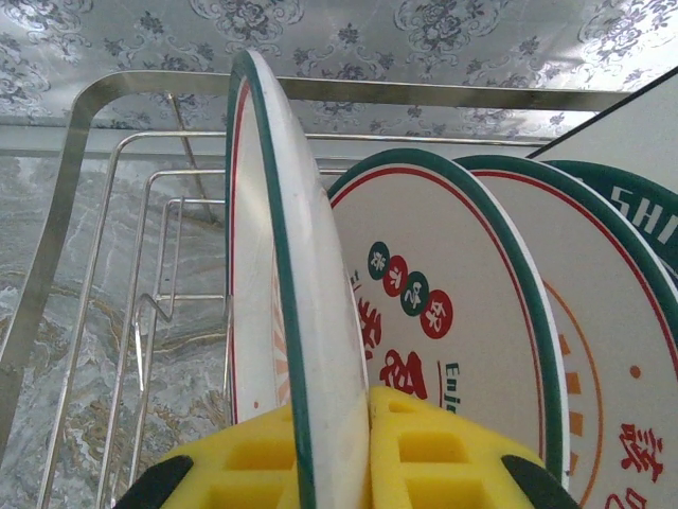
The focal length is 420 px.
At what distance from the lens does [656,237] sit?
136 millimetres

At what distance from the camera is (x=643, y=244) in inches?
4.20

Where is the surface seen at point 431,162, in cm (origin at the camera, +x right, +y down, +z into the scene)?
(3.0, -3.0, 13.4)

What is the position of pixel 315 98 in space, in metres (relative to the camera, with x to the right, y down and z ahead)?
(-0.012, -0.076, 0.199)

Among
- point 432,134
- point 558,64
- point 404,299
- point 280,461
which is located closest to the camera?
point 280,461

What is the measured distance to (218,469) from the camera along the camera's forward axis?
0.197ft

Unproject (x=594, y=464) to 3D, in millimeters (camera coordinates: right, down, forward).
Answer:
(74, 61, 118)

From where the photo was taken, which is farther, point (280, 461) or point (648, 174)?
point (648, 174)

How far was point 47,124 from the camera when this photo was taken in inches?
12.28

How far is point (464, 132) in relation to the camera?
1.107ft

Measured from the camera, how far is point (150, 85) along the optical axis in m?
0.187

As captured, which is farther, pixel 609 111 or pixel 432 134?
pixel 432 134

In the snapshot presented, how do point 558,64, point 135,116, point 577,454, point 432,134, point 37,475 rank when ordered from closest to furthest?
point 577,454 → point 37,475 → point 558,64 → point 135,116 → point 432,134

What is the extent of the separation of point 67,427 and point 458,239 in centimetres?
23.9

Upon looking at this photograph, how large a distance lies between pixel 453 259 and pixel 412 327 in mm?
35

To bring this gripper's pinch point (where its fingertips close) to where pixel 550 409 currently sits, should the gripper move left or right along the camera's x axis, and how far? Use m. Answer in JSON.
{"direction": "right", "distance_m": 0.044}

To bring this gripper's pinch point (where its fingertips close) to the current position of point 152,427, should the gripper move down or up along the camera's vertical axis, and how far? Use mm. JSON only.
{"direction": "down", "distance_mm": 63}

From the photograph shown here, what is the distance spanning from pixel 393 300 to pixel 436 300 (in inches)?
1.04

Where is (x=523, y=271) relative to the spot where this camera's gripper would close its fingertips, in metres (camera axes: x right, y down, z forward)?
(0.042, -0.031, 0.005)

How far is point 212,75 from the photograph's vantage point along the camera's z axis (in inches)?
7.29

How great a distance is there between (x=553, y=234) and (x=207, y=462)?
0.399ft

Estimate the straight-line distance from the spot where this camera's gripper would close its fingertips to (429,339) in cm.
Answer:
5.7

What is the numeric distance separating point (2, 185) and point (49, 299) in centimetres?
9.3

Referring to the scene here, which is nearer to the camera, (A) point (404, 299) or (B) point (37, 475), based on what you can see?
(A) point (404, 299)

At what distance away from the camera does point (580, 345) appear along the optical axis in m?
0.128

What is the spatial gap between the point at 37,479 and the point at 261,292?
0.583 ft

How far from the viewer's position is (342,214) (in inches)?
7.64
